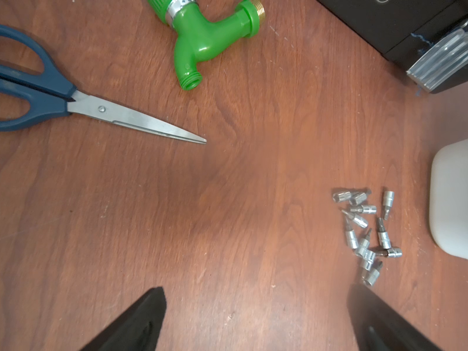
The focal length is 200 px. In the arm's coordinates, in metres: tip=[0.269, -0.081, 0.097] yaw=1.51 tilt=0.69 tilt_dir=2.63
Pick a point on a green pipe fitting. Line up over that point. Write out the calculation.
Green pipe fitting: pixel (205, 38)
Where the gripper would land: (225, 254)
Gap right in the picture ≈ -0.026 m
Gap up in the picture ≈ 0.171 m
Picture right, in the arm's axes = (cos(yaw), sin(yaw)) = (cos(1.51), sin(1.51)) = (0.061, 0.998)
Picture up, in the arm's axes = (-sin(yaw), cos(yaw)) = (-0.998, 0.061)
Move = gap right × picture right + gap up × picture up = -0.026 × (0.061, 0.998) + 0.171 × (-0.998, 0.061) = (-0.172, -0.016) m
New position = tip + move = (0.269, -0.081) + (-0.172, -0.016) = (0.097, -0.097) m
Length of the move = √((-0.172)² + (-0.016)²) = 0.173 m
Lined up before moving (within 0.02 m)? 0.173 ≥ 0.02, so no
